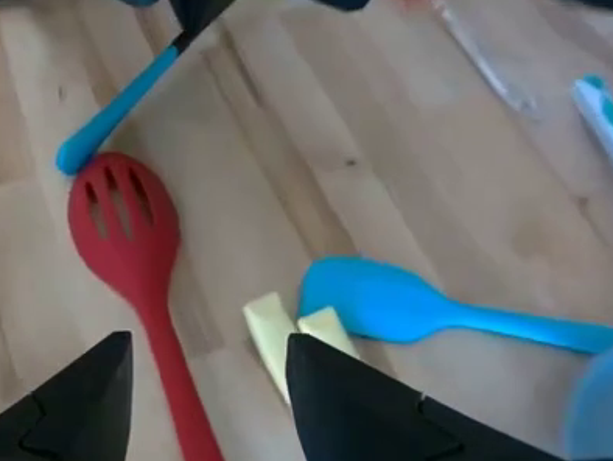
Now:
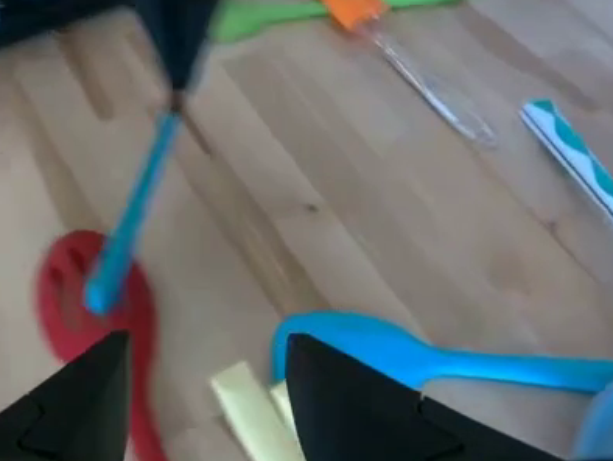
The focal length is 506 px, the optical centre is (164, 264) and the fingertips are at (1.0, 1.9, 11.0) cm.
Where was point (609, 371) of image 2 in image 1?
[611, 336]
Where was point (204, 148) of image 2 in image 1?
[255, 96]
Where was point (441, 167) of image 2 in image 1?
[482, 135]
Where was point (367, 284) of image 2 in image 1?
[396, 237]
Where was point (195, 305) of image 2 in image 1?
[228, 236]
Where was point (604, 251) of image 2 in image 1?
out of view
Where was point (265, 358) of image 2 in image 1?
[294, 295]
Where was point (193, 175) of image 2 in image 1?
[242, 120]
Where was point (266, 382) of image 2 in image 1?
[294, 316]
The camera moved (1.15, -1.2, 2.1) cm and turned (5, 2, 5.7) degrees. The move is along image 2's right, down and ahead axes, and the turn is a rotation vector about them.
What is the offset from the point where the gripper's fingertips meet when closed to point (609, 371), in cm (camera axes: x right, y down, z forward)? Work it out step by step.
Match in image 1: (611, 336)
Lens distortion: small
With the camera's turn undone = (611, 336) rotated by (-5, -2, -5.7) degrees = (593, 335)
Disparity in y = 335 − 371 = -36 px
Pixels from centre = 335 − 264 = 71 px
Depth = (focal length × move down − pixels from centre × move ahead) / disparity = (506 × (-1.2) − 71 × 2.1) / (-36) = (-607.2 − 149.1) / (-36) = -756.3 / (-36) = 21.0 cm
Right of the camera ≈ 18.7 cm
Down from the camera ≈ 4.5 cm
Offset = (right, down, depth) − fingertips = (18.7, 4.5, 21.0) − (1.0, 1.9, 11.0) = (17.7, 2.6, 10.0) cm
Between the fingers? no
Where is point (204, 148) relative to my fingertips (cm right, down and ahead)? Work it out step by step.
Match in image 1: (255, 96)
Lens distortion: small
With the camera's turn undone = (255, 96) rotated by (-5, -2, -5.7) degrees = (220, 137)
Disparity in x = 220 − 204 = 16 px
Pixels from centre = 220 − 164 = 56 px
Depth = (focal length × move right − pixels from centre × move ahead) / disparity = (506 × 1.15 − 56 × 2.1) / 16 = (581.9 − 117.6) / 16 = 464.3 / 16 = 29.0 cm
Right of the camera = (x − centre x) × depth / focal length = (204 − 164) × 29.0 / 506 = 2.3 cm
Down from the camera = (y − centre y) × depth / focal length = (148 − 264) × 29.0 / 506 = -6.6 cm
Offset = (right, down, depth) − fingertips = (2.3, -6.6, 29.0) − (1.0, 1.9, 11.0) = (1.3, -8.5, 18.0) cm
Between the fingers? no
